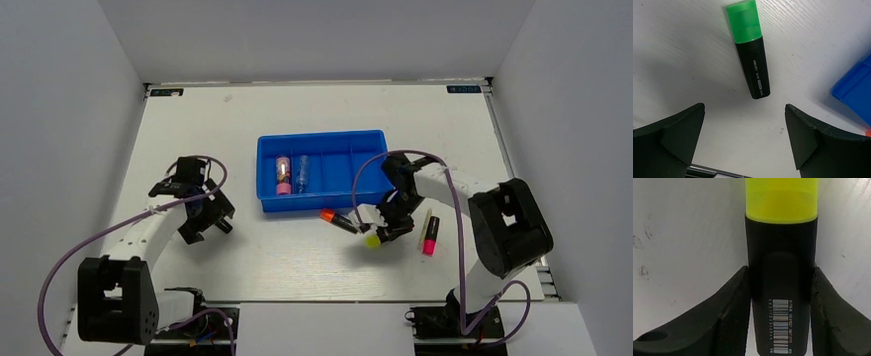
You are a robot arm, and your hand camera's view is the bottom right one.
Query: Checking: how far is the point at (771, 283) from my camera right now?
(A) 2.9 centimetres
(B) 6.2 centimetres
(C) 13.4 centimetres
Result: C
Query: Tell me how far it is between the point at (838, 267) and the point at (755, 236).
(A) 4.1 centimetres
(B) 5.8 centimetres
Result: A
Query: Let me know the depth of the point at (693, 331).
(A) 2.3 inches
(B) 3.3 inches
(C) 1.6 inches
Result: B
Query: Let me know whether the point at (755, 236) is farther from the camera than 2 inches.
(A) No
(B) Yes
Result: B
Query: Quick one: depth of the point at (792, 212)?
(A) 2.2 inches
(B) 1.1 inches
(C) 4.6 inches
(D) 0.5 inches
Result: C
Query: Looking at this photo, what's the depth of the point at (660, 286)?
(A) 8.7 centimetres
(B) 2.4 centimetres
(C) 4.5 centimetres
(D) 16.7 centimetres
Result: D
